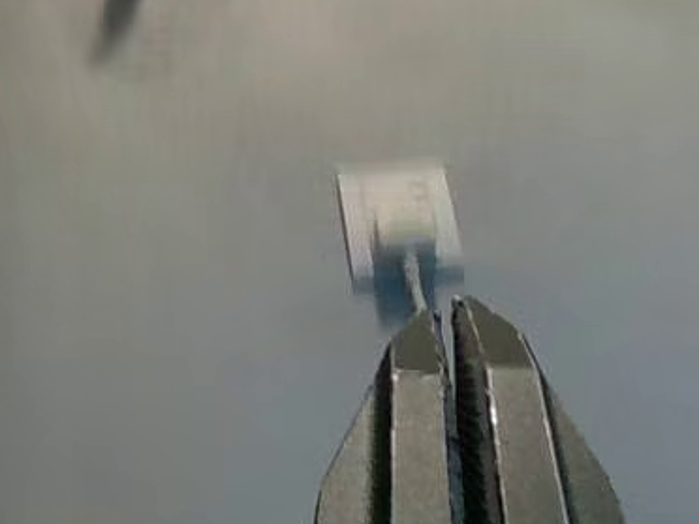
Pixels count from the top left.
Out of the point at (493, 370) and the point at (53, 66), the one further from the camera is the point at (53, 66).
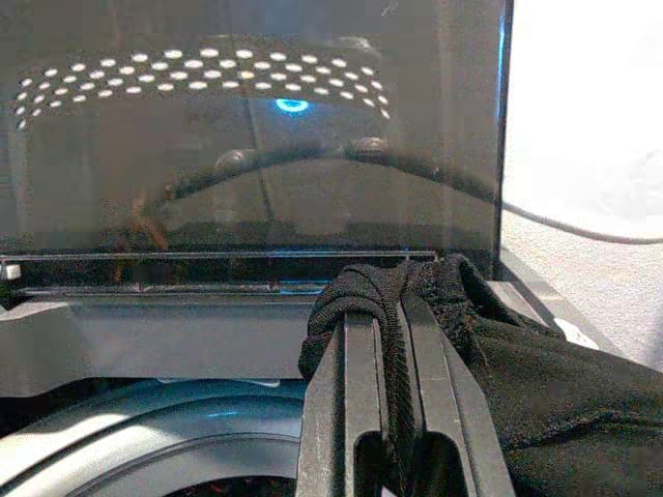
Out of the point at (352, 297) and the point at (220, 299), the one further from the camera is the point at (220, 299).
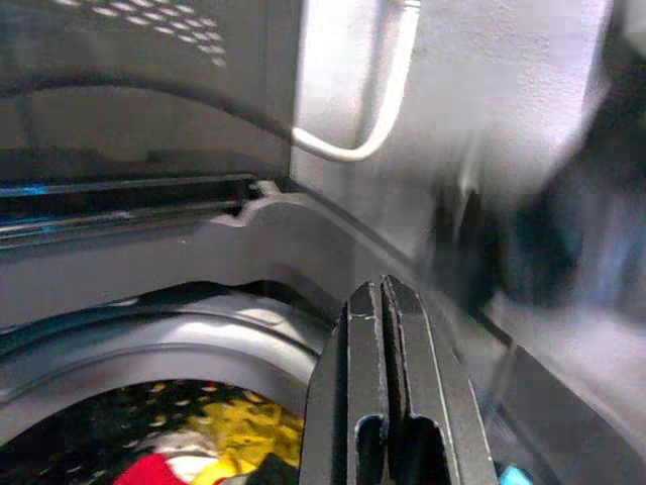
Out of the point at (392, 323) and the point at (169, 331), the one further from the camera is the point at (169, 331).
